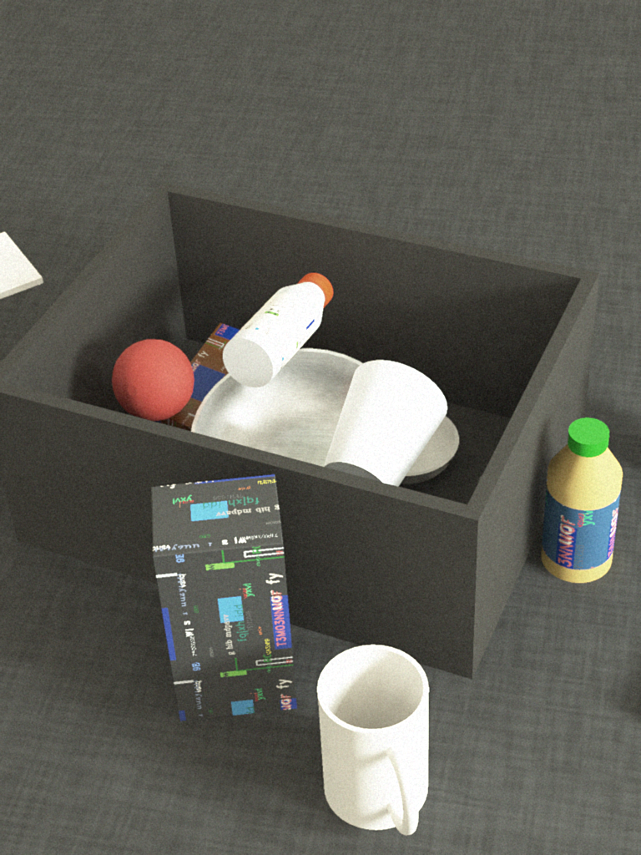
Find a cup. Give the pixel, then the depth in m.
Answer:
(385, 422), 1.131 m

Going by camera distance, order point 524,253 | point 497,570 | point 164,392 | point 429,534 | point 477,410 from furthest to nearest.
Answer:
point 524,253 > point 477,410 > point 164,392 > point 497,570 > point 429,534

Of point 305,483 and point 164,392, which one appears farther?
point 164,392

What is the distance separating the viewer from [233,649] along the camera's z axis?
1094 mm

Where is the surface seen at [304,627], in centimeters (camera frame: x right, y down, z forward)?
(-1.3, 15.6, 120.3)

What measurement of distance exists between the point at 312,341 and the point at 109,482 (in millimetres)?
299

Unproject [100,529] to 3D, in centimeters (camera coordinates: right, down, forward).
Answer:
(-17.5, 8.2, 122.9)

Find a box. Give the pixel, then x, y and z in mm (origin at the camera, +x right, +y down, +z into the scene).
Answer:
(224, 596), at (-66, 116, 1056)

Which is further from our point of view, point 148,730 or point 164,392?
point 164,392

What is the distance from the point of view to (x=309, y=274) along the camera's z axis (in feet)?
4.288

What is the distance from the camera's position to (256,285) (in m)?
1.394

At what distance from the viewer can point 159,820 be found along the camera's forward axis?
42.48 inches

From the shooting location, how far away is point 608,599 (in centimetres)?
121.3

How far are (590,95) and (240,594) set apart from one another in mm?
957

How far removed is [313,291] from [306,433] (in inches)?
4.64

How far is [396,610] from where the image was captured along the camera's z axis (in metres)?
1.144

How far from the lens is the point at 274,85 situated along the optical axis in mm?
1834

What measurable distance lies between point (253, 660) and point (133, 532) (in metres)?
0.170

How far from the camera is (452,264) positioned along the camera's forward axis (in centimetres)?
128.7
